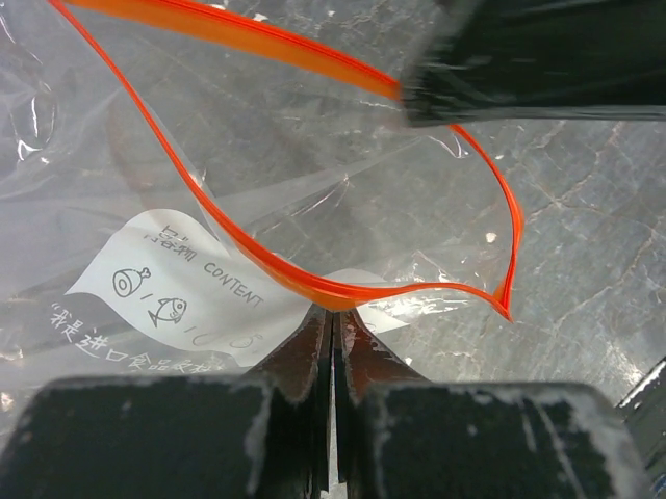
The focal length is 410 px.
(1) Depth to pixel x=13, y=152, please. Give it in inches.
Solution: 8.8 in.
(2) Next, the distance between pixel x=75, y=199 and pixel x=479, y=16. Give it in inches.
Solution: 9.0 in.
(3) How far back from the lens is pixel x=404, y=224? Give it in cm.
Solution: 25.9 cm.
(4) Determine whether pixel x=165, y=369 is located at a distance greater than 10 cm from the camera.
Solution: Yes.
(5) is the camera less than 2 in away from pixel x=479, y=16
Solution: No.
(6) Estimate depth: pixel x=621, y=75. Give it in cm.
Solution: 8.5 cm.
